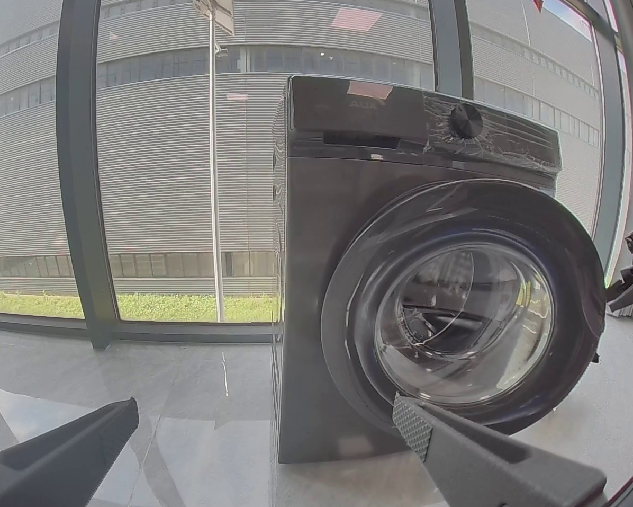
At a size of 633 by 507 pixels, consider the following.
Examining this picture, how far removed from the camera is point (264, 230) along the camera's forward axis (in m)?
1.076

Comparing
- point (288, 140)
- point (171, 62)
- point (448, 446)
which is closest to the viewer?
point (448, 446)

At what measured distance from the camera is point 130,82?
0.808 metres

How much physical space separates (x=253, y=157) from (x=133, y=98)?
53.8cm

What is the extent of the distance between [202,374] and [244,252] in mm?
505

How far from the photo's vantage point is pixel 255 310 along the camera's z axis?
1.161 m

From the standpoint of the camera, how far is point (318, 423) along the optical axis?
1.805 ft

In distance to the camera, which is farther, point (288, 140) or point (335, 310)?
point (335, 310)

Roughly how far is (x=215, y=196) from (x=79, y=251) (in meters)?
0.577

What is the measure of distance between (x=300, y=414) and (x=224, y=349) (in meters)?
0.632

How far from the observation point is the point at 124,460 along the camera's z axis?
1.621 feet

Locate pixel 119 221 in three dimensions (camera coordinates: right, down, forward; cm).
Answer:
(-79.4, -13.9, 93.9)

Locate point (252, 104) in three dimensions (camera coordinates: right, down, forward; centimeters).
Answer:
(-22.1, -55.9, 93.8)

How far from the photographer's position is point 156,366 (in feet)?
2.904

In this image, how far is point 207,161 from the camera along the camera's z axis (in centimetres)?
96.0

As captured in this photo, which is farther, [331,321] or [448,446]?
[331,321]

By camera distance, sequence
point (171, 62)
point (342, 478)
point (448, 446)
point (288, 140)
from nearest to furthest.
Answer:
point (448, 446)
point (288, 140)
point (342, 478)
point (171, 62)

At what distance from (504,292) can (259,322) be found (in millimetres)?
946

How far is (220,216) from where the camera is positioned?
1026 mm

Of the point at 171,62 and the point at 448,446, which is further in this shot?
the point at 171,62

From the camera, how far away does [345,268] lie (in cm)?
41.8

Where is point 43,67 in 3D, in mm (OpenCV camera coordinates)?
(-1099, -831, 665)

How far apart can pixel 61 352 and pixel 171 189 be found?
880 mm
